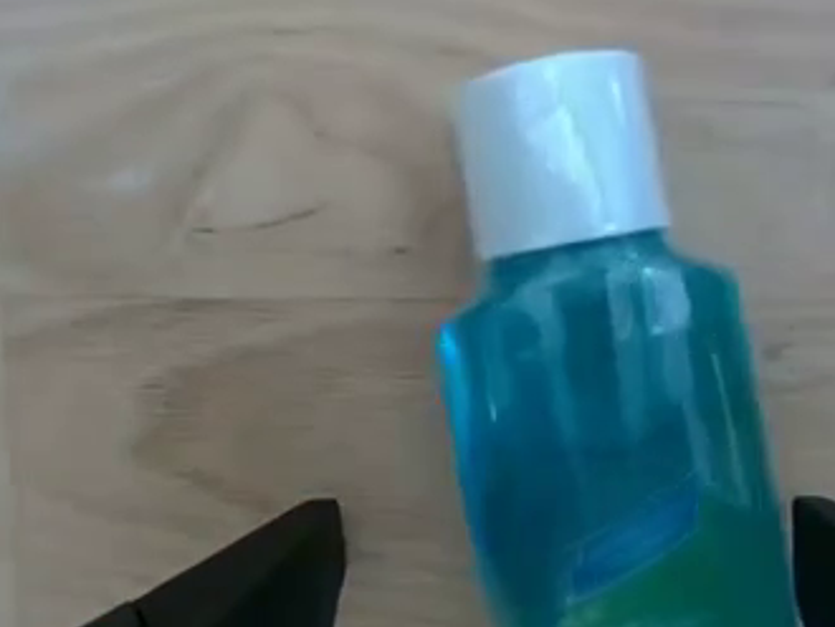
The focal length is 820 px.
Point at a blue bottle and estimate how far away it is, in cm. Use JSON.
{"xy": [623, 527], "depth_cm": 9.1}
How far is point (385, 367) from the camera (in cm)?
11.2
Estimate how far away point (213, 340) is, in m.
0.110
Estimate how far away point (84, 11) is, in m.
0.105
